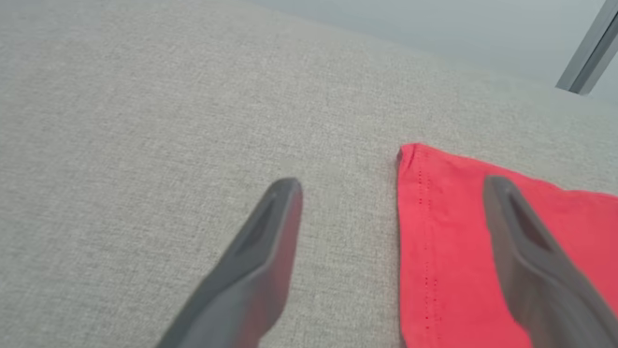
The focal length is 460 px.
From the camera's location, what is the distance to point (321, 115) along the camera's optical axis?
11.63 inches

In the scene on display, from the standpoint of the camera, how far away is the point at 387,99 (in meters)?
0.327

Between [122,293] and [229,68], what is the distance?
178 millimetres

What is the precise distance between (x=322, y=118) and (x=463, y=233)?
11.7 cm

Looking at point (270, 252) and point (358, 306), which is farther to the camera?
point (358, 306)

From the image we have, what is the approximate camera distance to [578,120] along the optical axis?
1.169ft

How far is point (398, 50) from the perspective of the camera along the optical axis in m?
0.412

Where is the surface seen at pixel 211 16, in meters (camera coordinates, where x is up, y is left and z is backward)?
(0.128, 0.077, -0.386)

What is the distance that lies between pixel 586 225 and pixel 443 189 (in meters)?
0.089

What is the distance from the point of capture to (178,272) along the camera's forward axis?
201 mm

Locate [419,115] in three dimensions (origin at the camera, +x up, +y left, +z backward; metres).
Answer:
(0.041, -0.078, -0.315)

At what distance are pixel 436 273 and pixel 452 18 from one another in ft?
1.759

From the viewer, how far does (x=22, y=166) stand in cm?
23.4

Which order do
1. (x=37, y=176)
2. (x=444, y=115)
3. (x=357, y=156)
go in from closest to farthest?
1. (x=37, y=176)
2. (x=357, y=156)
3. (x=444, y=115)

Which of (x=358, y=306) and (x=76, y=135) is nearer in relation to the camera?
(x=358, y=306)

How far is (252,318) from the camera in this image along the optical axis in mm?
78

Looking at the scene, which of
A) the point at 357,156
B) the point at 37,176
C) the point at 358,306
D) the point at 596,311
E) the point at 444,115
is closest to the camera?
the point at 596,311

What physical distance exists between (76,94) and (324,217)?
0.518 ft

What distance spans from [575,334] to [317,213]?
17.3cm

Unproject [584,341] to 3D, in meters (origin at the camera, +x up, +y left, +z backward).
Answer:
(-0.025, -0.040, -0.061)

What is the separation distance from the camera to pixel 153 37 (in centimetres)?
34.1

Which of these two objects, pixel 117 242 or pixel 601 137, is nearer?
pixel 117 242

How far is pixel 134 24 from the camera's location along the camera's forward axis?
1.154 ft
